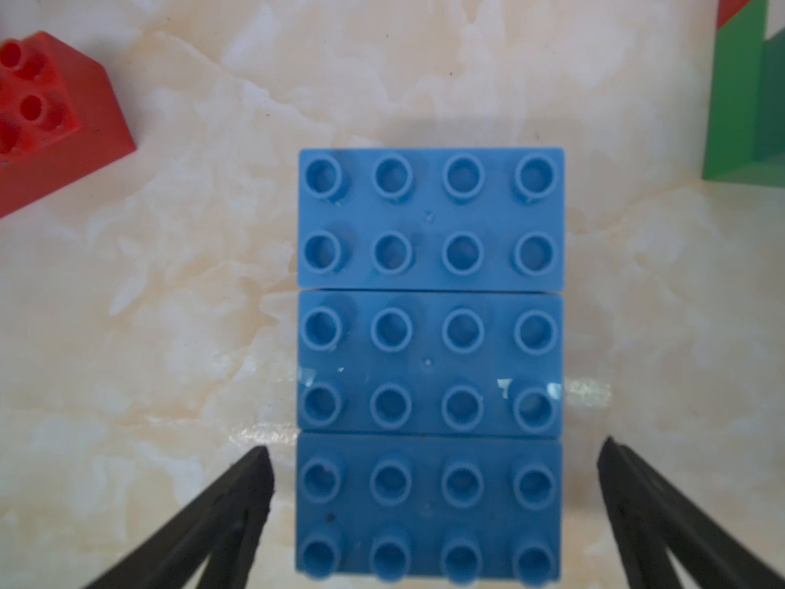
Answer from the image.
Tracing a straight line with your finger from the blue lego brick seen at (415, 219) toward the red lego brick seen at (45, 130), do you move left or right?
left
Drag the red lego brick seen at (45, 130) horizontally toward the nearest side edge of the frame. Which of its sides is at the back, left or right?
right
